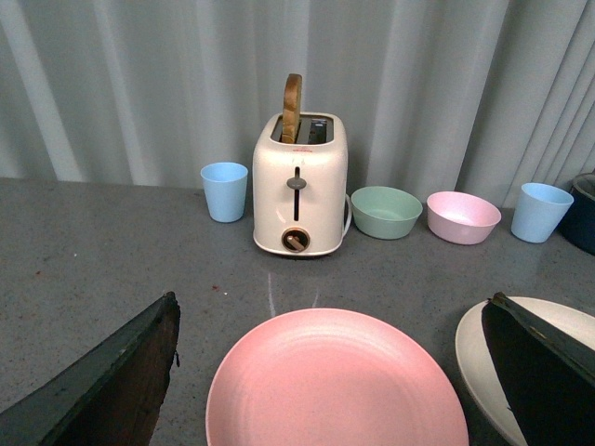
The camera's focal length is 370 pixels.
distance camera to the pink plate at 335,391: 0.369 meters.
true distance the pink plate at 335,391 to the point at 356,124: 0.481 meters.
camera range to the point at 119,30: 0.592 meters.
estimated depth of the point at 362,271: 0.536 meters.
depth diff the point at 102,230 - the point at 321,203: 0.119 meters.
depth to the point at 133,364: 0.075 meters.
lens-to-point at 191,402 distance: 0.354 meters.
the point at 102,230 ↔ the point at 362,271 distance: 0.426 meters.
